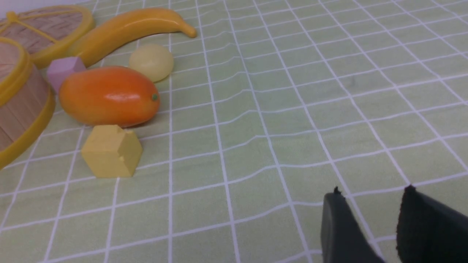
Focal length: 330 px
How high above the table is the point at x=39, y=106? It's 21 millimetres up.
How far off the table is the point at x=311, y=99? Its height is 0 millimetres.
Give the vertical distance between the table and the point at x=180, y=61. Its height is 0 millimetres.
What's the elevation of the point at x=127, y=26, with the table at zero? Its height is 29 millimetres.
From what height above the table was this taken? It's 223 millimetres up.
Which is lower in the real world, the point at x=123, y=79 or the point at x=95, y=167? The point at x=95, y=167 is lower.
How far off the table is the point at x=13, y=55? Its height is 61 millimetres.
